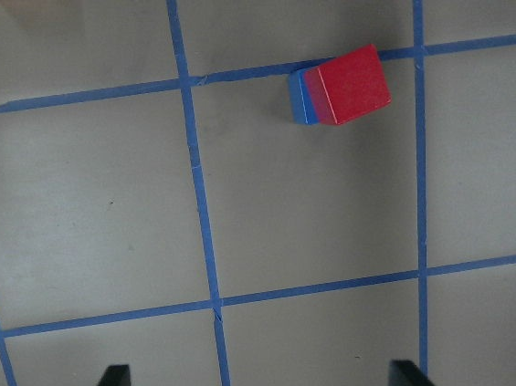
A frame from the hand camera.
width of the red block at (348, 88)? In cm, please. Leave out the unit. 5.9
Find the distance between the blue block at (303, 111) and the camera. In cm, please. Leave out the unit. 38.9
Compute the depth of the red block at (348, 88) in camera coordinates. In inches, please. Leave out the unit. 13.2
